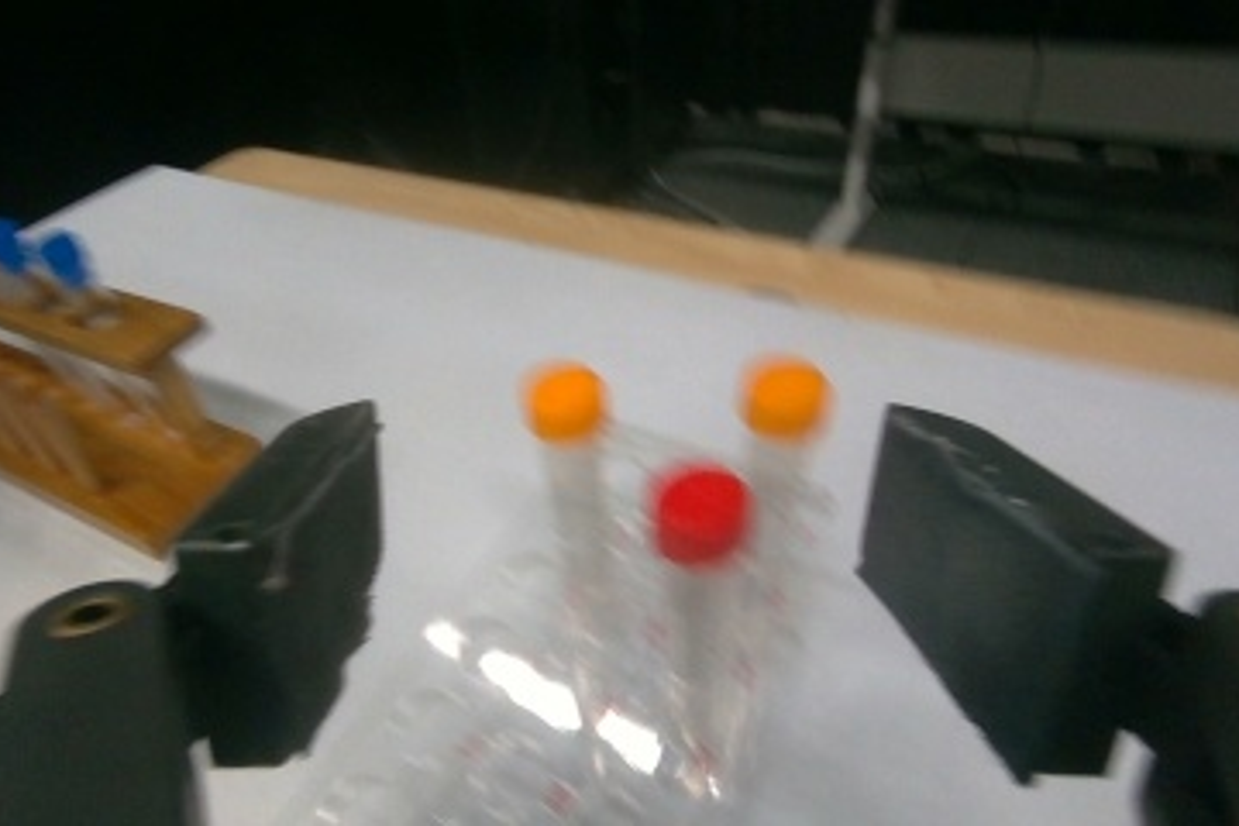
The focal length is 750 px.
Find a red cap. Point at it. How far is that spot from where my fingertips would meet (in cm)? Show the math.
Where the fingertips would meet: pixel (608, 456), depth: about 11.2 cm
Red cap: pixel (700, 493), depth: about 15.2 cm
Ahead = object depth - fingertip depth = 15.2 - 11.2 = 4.0 cm
Right of the fingertips: about 2.2 cm
Down from the fingertips: about 1.0 cm
Straight-line distance = sqrt(ahead^2 + right^2 + down^2) = sqrt(4.0^2 + 2.2^2 + 1.0^2) = 4.7 cm
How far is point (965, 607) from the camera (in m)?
0.083
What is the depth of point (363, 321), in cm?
44.5
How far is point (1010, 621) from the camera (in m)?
0.076
